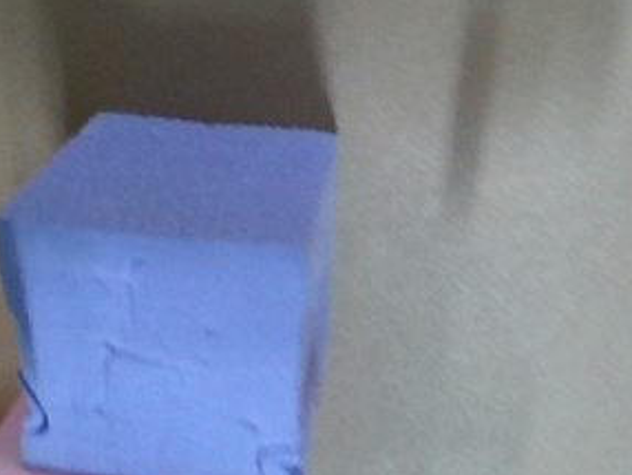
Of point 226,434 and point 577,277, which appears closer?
point 226,434

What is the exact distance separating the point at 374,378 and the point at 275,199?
8.3 cm

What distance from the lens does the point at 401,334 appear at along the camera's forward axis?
0.741 ft

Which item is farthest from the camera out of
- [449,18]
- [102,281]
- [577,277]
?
[577,277]

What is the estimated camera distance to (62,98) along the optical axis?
0.674ft

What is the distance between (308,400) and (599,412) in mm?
86

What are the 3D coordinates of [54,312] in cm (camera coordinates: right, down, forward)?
(-5.0, 1.4, 16.2)

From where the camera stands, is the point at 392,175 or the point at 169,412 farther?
the point at 392,175

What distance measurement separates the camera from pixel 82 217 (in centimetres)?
15.7

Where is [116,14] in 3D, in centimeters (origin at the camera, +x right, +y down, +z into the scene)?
(-4.6, -5.1, 19.4)

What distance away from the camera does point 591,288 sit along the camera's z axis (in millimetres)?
214

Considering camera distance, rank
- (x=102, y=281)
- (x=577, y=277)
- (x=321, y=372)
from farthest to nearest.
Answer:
(x=321, y=372) → (x=577, y=277) → (x=102, y=281)

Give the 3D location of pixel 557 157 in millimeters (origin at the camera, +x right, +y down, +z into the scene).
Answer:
(56, -19, 199)

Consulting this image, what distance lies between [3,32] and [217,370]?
99mm

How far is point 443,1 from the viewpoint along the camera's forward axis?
0.607 ft

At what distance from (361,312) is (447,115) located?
0.06 m

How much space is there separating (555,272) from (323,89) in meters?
0.07

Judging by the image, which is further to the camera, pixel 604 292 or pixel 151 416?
pixel 604 292

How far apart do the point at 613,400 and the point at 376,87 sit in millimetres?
106

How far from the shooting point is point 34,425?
6.94 inches

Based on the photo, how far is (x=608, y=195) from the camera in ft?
0.66

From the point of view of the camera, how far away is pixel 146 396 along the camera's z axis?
6.64 inches

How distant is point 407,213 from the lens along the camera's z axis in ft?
0.69
